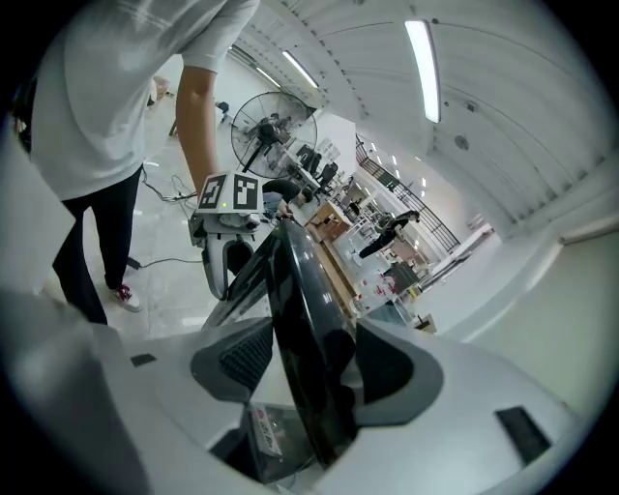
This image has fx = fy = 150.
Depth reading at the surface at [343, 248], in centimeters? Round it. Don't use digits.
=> three hundred thirty-two centimetres
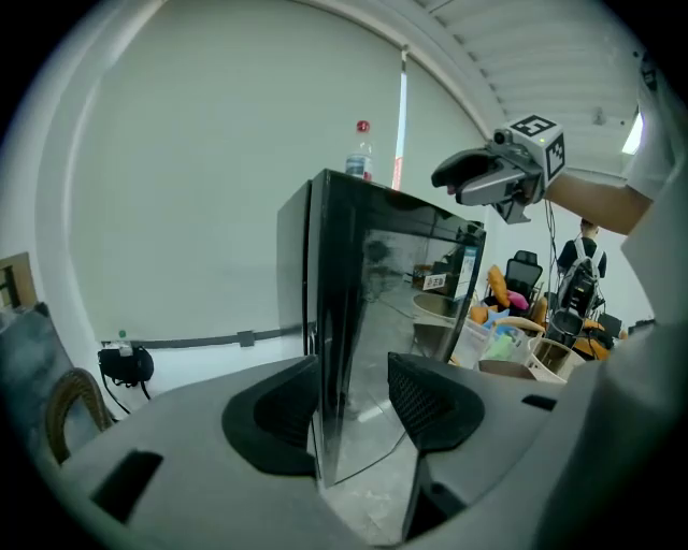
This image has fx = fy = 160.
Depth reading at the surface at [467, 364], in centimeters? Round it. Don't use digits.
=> ninety-five centimetres
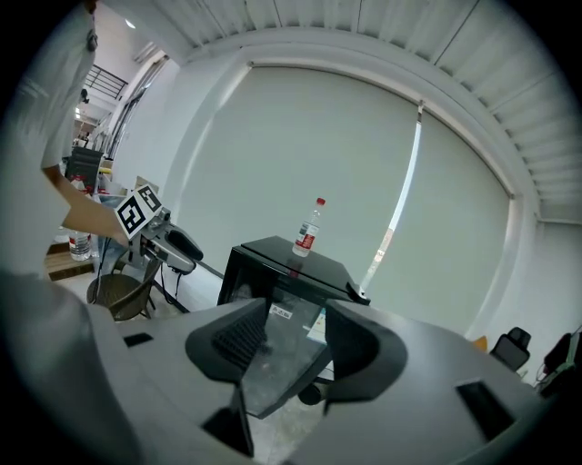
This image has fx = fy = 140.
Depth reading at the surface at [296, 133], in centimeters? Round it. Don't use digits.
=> eighty-nine centimetres
